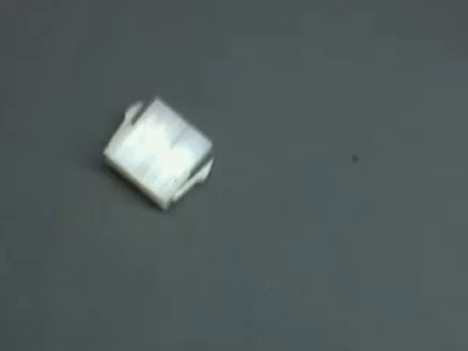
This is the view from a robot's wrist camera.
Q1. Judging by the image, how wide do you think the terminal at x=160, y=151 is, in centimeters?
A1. ~3.1 cm

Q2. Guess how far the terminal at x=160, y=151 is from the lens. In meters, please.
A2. ~0.276 m

